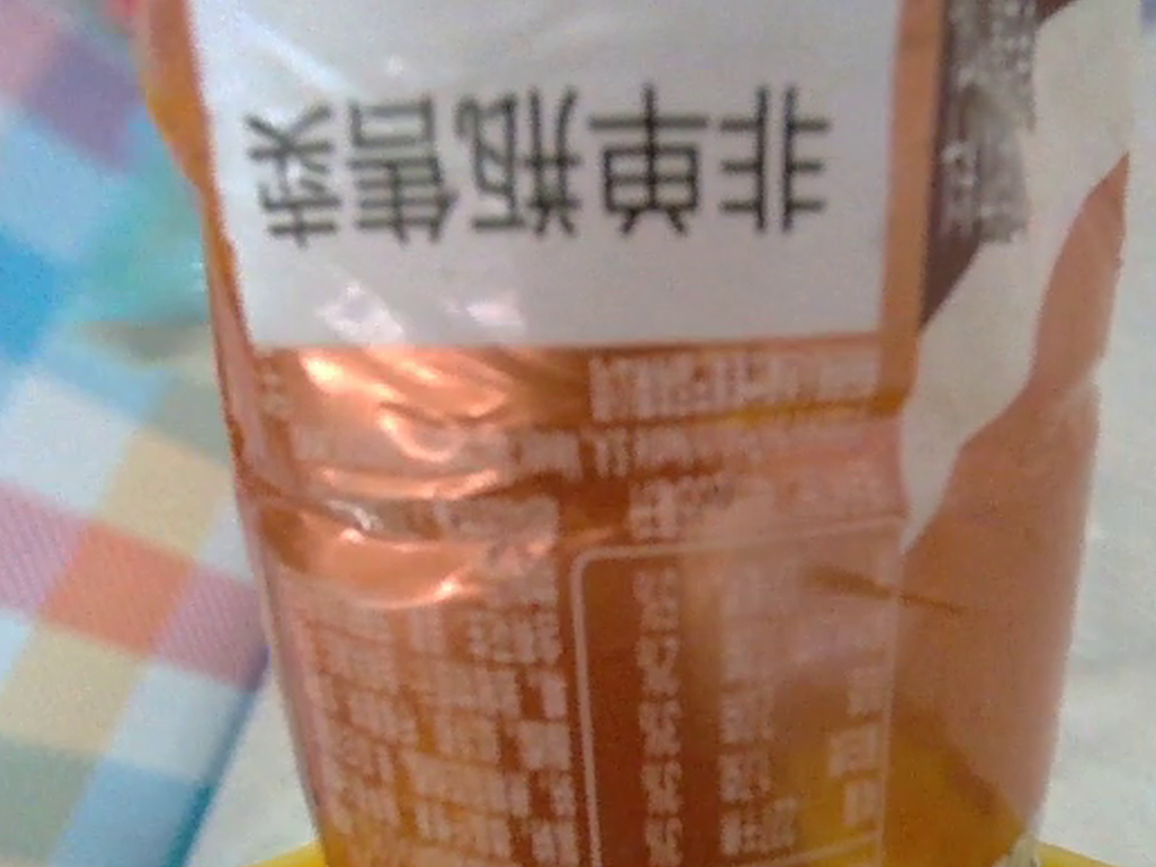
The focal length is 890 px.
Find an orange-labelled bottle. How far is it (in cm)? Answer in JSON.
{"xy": [622, 517], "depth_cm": 4.9}
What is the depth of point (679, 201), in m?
0.046
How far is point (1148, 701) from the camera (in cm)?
32.1
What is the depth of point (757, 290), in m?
0.048
